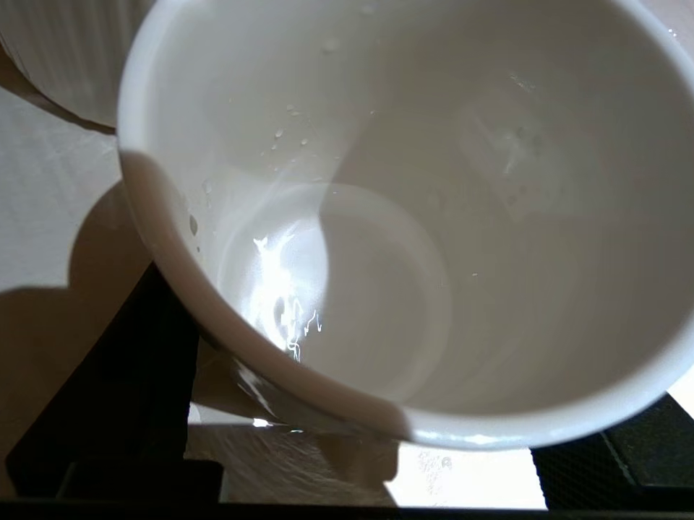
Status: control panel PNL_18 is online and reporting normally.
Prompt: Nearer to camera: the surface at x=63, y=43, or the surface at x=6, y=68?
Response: surface at x=63, y=43

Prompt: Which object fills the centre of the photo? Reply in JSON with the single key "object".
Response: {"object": "white cup"}

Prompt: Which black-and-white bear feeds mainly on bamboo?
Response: The giant panda feeds mainly on bamboo.

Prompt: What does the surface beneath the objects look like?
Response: It is a pale surface with strong shadows and patches of bright light across it.

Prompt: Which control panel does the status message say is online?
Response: The panel reported as online is PNL_18.

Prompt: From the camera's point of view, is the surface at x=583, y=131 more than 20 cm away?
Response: No

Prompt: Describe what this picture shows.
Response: A close-up looks down into a wet white cup, with dark gripper parts at the bottom edge and part of a pale ribbed object at the top left.

